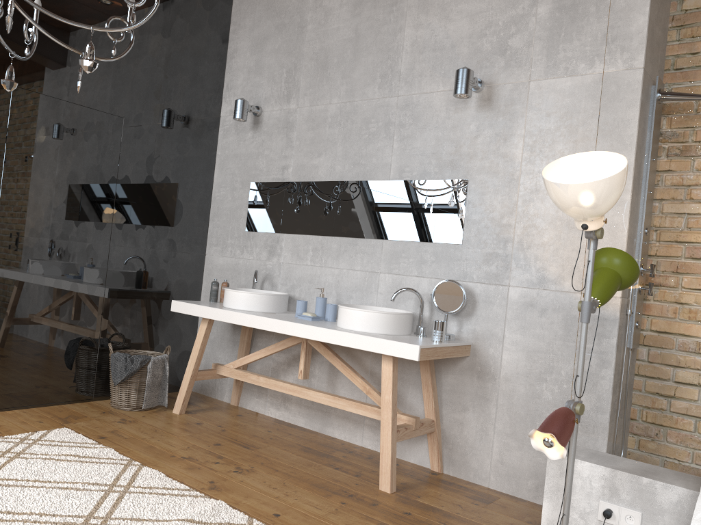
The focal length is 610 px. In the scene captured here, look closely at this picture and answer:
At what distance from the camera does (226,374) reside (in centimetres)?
423

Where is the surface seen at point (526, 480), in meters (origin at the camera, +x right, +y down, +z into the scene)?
(0.92, 1.14, 3.17)

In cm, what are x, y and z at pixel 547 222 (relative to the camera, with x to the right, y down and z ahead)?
(104, -21, 320)

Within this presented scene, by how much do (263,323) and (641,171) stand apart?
2.22 metres

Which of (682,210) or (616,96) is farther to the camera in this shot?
(616,96)

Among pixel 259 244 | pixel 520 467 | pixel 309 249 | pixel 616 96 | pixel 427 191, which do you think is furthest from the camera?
pixel 259 244

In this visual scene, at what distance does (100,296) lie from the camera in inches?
166

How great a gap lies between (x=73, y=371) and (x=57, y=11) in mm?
2347

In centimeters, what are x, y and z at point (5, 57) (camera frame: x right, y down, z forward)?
(-207, -123, 364)

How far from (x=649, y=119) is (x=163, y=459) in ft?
9.22

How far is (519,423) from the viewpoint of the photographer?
3.22 meters

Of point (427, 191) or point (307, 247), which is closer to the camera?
point (427, 191)

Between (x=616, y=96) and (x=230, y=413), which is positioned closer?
(x=616, y=96)

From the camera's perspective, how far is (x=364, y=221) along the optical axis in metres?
3.94

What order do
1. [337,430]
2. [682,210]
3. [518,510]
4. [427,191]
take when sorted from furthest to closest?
[337,430] > [427,191] > [518,510] > [682,210]

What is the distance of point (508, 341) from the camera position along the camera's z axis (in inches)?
129

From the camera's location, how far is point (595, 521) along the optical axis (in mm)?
2162

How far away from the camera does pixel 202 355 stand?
415 cm

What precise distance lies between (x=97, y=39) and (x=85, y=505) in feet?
9.87

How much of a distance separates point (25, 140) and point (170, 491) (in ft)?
7.81

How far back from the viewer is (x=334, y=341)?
3.30m

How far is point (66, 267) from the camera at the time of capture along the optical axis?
13.2 ft

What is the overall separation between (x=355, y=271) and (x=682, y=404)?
2161mm
